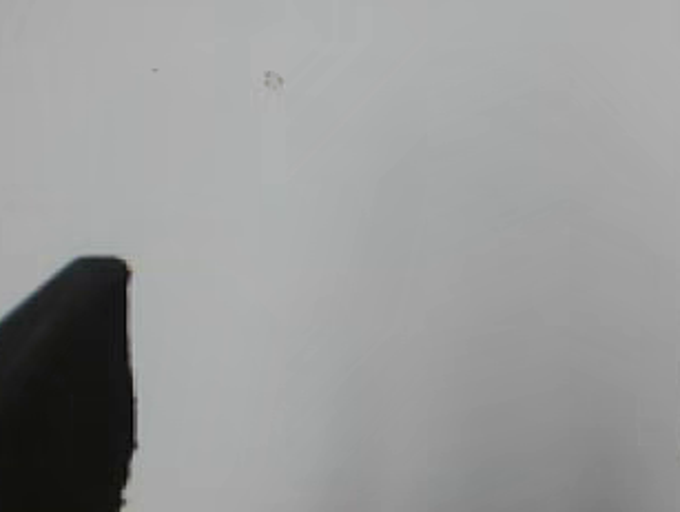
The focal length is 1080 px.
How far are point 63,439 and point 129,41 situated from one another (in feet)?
1.119

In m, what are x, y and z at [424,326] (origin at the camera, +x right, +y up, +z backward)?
(0.028, -0.024, -0.368)

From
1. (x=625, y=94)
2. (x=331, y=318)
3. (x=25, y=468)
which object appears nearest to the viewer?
(x=25, y=468)

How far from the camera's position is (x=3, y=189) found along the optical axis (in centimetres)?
39.1

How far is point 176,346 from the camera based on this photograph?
364 mm

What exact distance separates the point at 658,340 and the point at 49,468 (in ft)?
0.974

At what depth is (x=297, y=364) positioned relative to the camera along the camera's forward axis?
361 mm

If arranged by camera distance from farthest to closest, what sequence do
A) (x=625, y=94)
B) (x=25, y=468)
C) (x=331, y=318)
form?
(x=625, y=94) → (x=331, y=318) → (x=25, y=468)

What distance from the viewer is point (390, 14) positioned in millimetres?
434

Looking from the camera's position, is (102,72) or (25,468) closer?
(25,468)

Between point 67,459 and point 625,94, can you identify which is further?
point 625,94

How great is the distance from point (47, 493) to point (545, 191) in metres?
0.312

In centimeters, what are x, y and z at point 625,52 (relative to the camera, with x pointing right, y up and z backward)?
(11.5, 8.2, -42.6)

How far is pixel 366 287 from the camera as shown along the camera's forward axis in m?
0.375

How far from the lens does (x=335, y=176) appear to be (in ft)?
1.297

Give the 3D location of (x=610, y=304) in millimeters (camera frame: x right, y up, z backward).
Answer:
(93, -17, -373)

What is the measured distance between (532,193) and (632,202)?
37mm

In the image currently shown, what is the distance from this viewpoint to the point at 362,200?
0.391 m

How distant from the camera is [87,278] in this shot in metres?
0.113

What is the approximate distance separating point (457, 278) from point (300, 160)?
0.073 meters

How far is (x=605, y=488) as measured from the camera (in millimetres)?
344

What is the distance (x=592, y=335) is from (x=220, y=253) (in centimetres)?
12.9

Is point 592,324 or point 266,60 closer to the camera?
point 592,324
